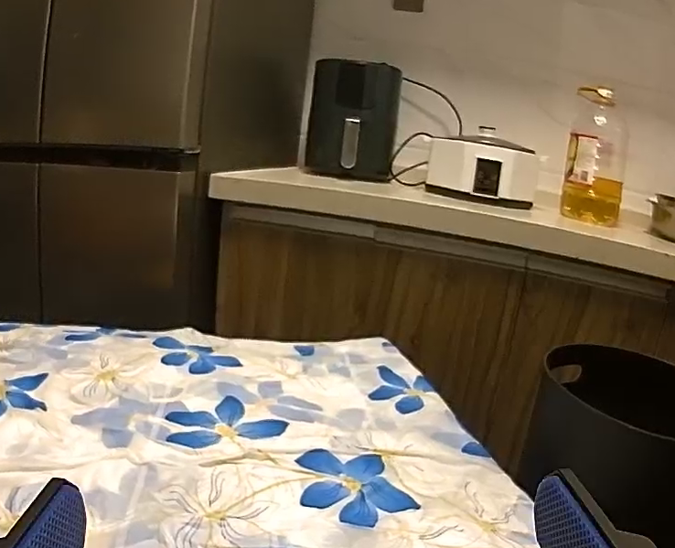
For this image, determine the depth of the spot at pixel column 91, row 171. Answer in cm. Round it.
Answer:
103 centimetres
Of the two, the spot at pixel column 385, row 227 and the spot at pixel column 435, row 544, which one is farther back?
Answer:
the spot at pixel column 385, row 227
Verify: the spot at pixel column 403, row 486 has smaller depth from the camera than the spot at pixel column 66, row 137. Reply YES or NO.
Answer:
YES
